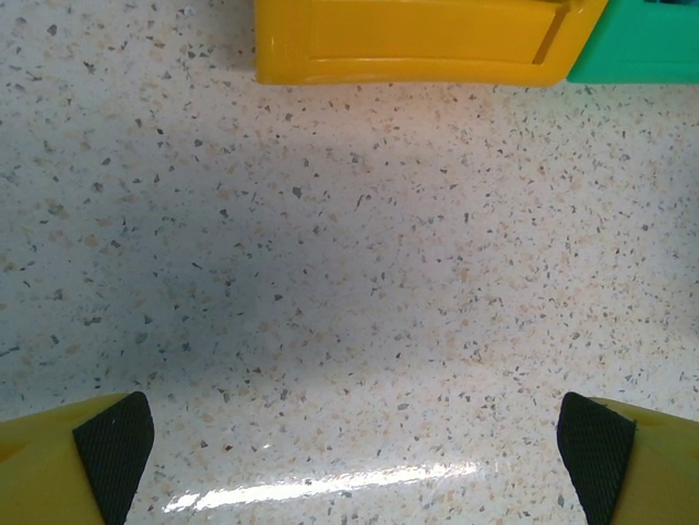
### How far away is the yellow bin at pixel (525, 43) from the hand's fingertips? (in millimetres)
140 mm.

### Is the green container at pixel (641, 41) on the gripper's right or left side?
Right.

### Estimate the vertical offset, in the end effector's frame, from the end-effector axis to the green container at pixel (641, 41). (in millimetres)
75 mm up.

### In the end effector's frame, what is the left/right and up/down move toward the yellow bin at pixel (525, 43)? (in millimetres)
60 mm right and 74 mm up.

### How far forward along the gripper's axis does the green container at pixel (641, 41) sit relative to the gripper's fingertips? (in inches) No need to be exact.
5 in.

